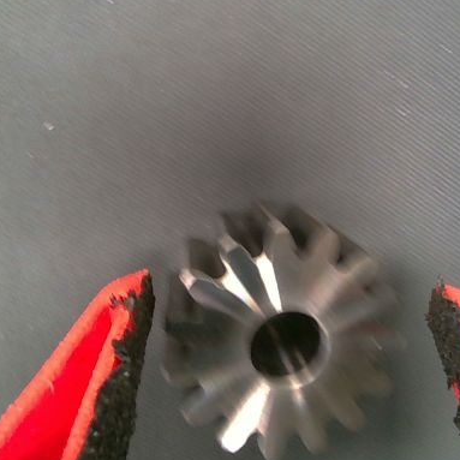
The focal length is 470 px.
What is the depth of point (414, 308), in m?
0.136
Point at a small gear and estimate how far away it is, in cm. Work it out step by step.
Location: (278, 336)
Edge pixels: (167, 311), (381, 354)
Size in pixels = √((381 - 167)² + (354 - 311)²) = 218 px
True size ≈ 4.3 cm
Distance from the camera = focal length × true size / size in pixels = 470 × 4.3 / 218 = 9.3 cm
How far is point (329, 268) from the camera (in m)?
0.089
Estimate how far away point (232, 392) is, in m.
0.087
